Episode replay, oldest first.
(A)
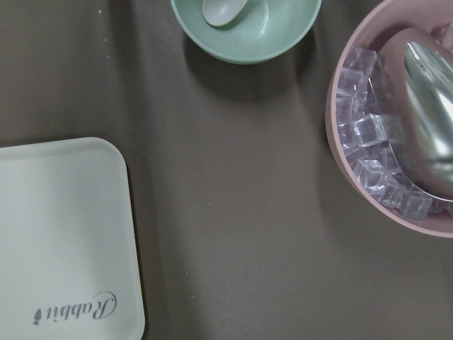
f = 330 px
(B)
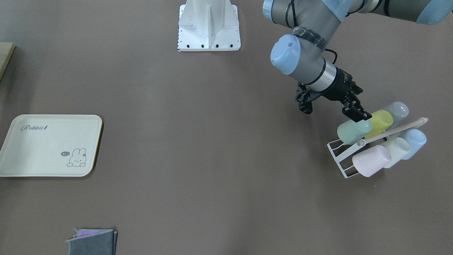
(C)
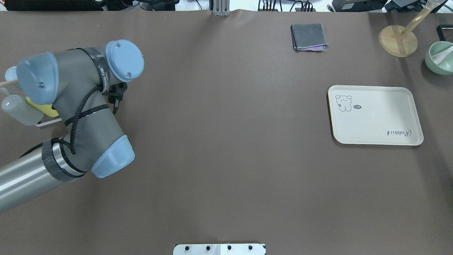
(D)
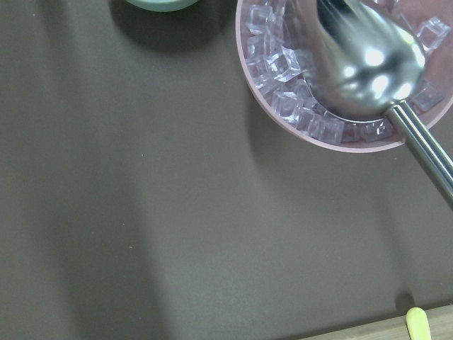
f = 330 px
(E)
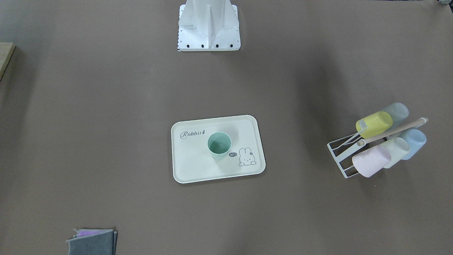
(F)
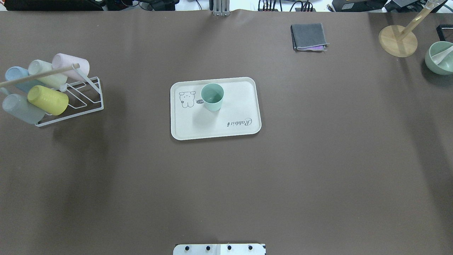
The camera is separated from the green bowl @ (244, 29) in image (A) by 0.335 m.
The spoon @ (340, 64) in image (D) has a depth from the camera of 0.276 m.
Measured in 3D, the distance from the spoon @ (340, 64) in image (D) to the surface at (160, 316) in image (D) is 0.301 m.
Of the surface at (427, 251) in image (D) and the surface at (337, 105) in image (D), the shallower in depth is the surface at (337, 105) in image (D).
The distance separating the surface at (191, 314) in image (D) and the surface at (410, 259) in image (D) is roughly 0.247 m.
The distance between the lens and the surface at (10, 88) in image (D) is 0.338 m.
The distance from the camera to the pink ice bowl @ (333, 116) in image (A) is 0.249 m.
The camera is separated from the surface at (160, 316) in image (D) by 0.343 m.
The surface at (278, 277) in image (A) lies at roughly 0.343 m from the camera.
